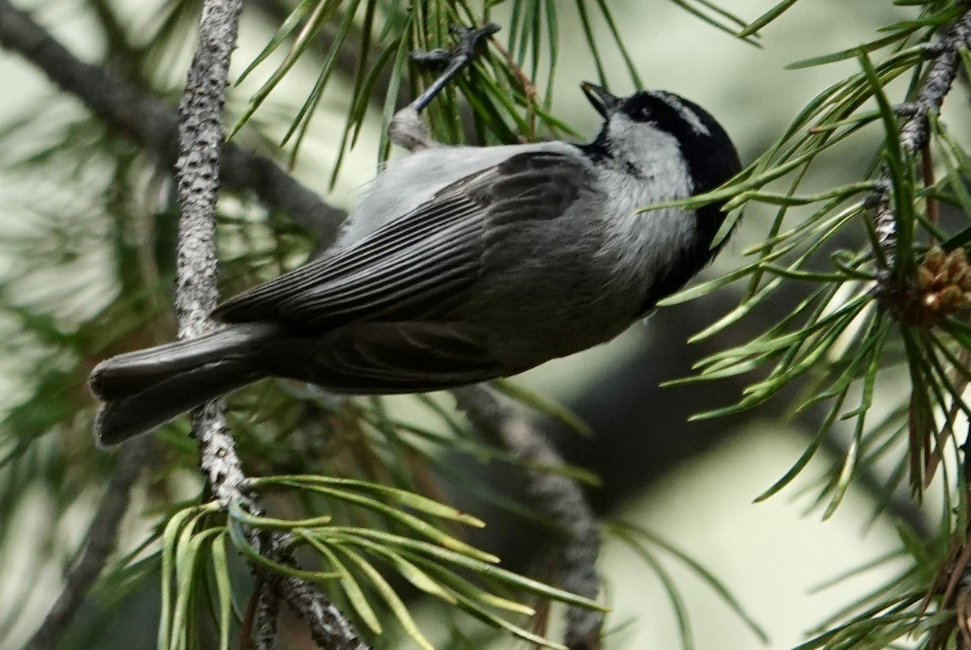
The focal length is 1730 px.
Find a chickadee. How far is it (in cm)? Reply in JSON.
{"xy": [460, 268], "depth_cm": 29.6}
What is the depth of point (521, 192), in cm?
30.2
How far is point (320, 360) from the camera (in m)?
0.282
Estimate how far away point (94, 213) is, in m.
0.335
